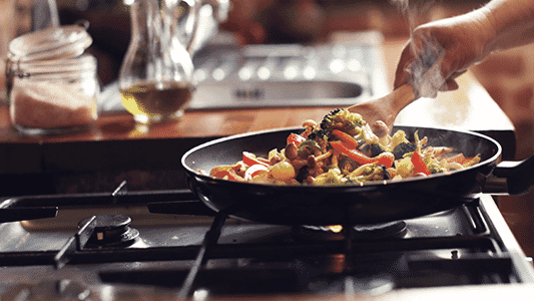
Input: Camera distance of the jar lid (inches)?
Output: 45.9
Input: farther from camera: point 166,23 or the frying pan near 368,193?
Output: point 166,23
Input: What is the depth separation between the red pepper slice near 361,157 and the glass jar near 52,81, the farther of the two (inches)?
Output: 9.8
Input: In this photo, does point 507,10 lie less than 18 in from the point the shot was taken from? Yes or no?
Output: no
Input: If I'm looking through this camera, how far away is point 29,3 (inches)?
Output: 55.1
